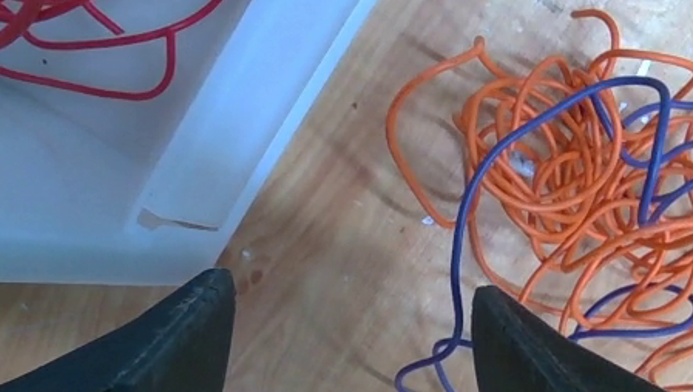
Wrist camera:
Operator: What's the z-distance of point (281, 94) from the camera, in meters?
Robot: 0.139 m
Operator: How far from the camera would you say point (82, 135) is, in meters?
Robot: 0.160 m
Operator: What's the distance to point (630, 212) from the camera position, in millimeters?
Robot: 183 mm
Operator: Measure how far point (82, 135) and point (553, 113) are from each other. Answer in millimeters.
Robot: 116 mm
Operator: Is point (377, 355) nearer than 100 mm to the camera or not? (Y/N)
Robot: N
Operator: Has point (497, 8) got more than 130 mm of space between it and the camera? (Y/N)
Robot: Y
